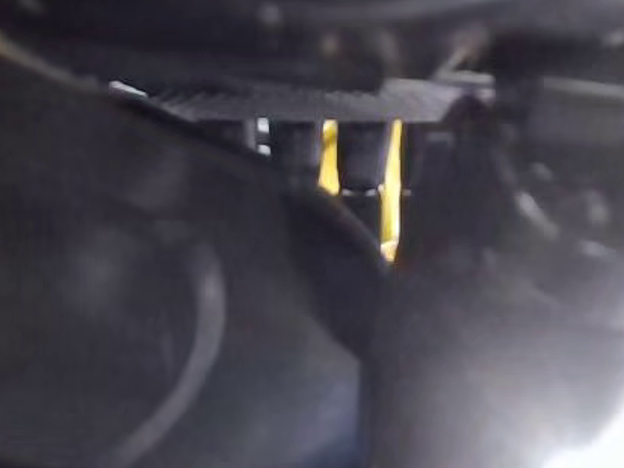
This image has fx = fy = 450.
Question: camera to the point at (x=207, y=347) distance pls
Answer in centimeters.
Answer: 8.1

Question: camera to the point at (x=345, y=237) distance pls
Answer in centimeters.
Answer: 7.4

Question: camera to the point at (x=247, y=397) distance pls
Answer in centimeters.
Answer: 8.5

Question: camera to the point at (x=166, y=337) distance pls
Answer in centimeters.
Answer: 7.8

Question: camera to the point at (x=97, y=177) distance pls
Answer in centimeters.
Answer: 7.0

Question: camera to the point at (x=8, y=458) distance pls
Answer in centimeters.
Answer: 7.4

